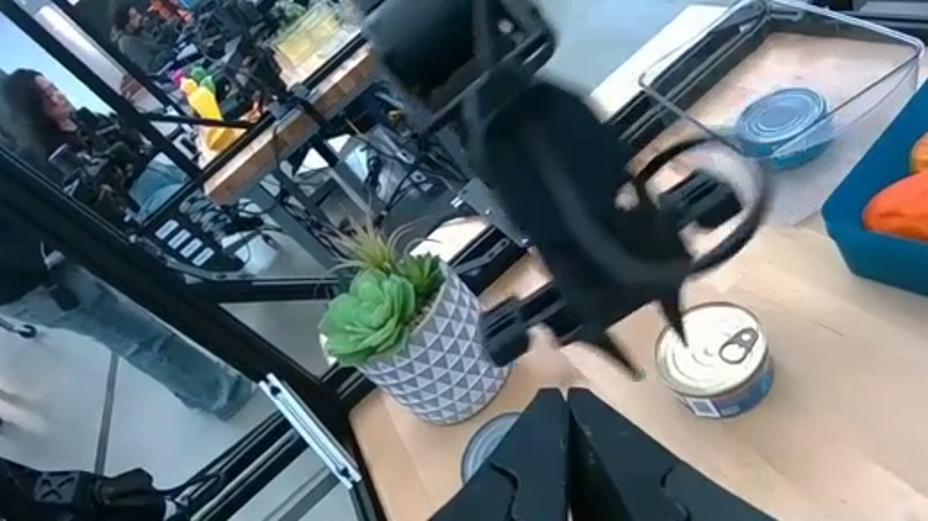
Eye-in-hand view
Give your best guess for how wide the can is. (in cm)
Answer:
~8.1 cm
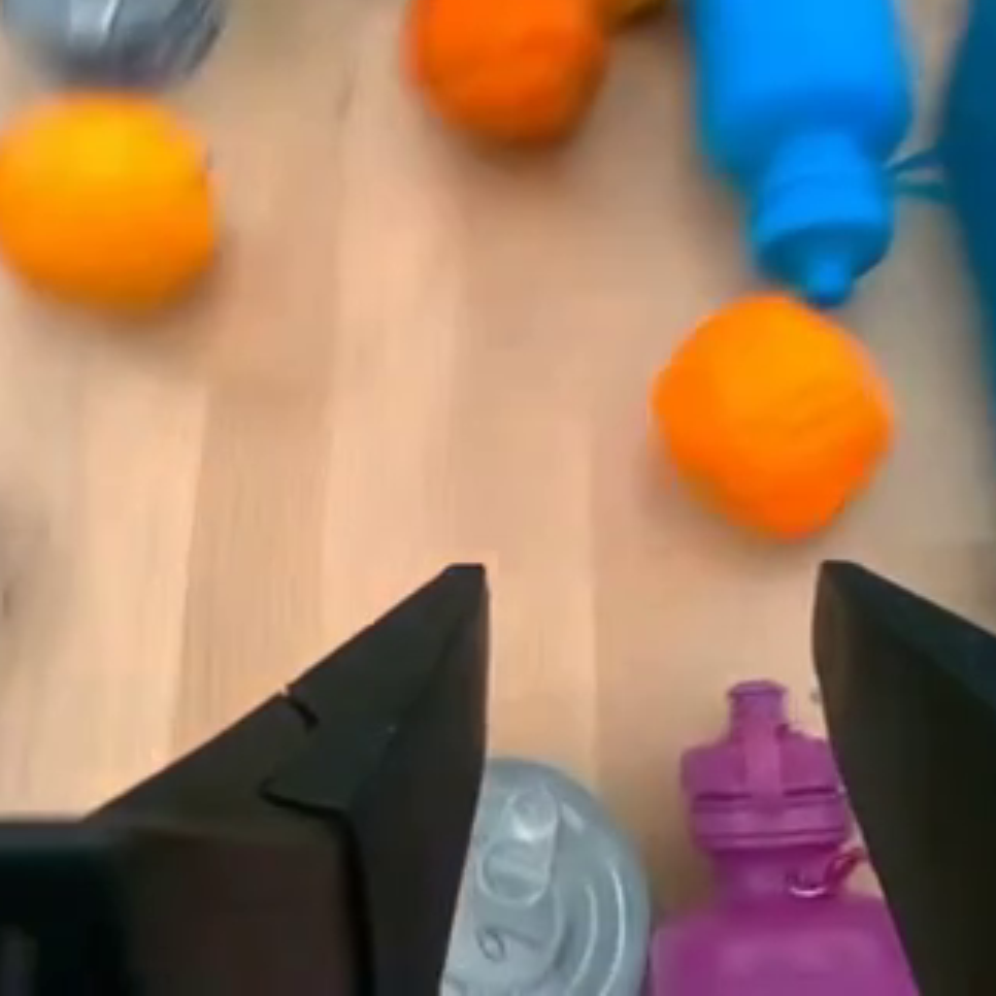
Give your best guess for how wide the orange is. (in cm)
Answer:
~7.0 cm
